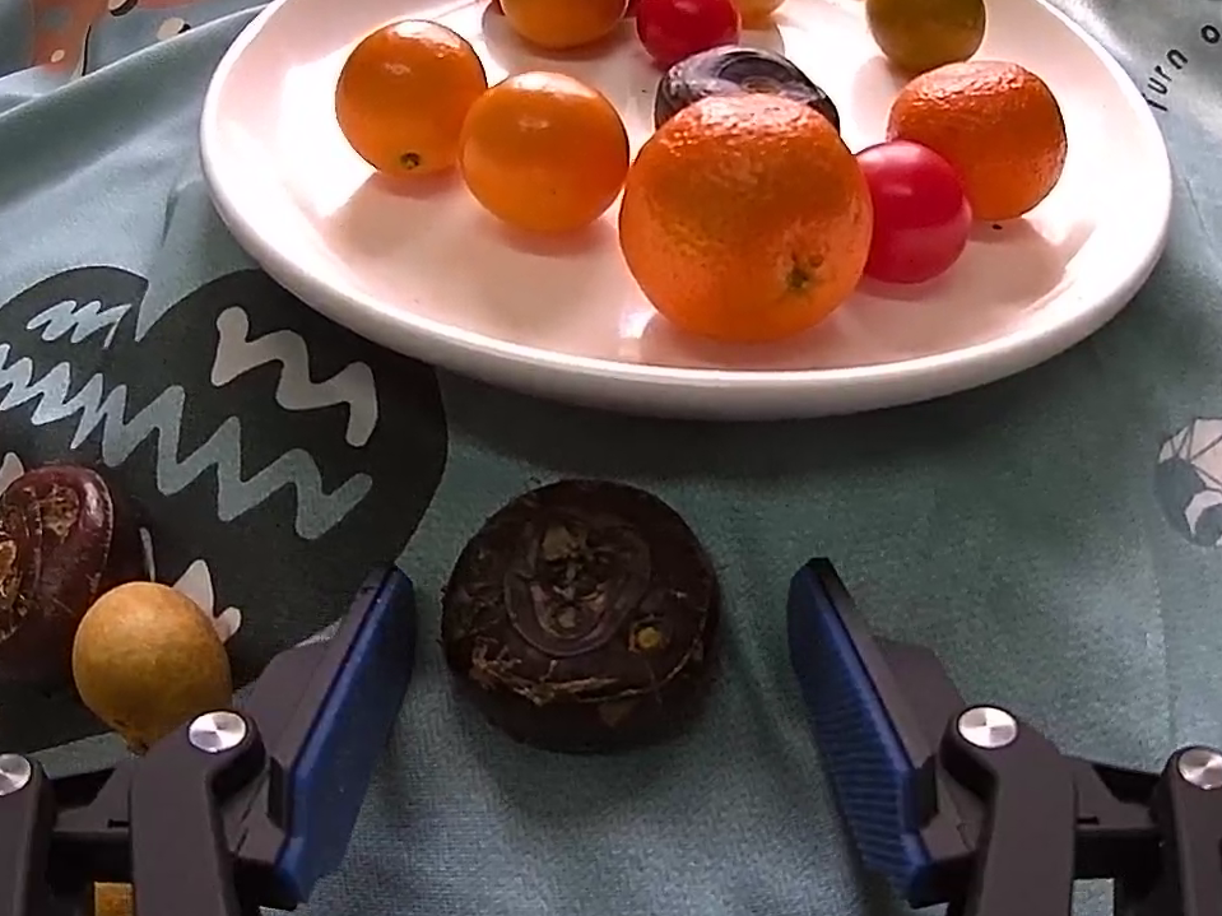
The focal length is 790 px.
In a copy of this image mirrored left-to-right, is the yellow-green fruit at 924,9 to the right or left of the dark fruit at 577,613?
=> Left
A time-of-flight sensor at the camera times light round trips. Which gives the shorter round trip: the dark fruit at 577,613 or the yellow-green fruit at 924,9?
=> The dark fruit
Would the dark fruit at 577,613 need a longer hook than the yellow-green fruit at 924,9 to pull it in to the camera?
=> No
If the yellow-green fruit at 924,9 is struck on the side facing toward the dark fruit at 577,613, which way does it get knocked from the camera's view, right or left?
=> Right
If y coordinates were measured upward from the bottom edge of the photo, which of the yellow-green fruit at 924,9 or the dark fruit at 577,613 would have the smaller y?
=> The dark fruit
